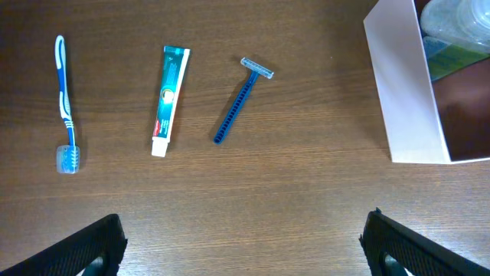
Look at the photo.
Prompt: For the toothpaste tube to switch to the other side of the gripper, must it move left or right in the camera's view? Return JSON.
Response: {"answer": "right"}

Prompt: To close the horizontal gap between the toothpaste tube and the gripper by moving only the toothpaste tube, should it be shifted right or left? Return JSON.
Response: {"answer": "right"}

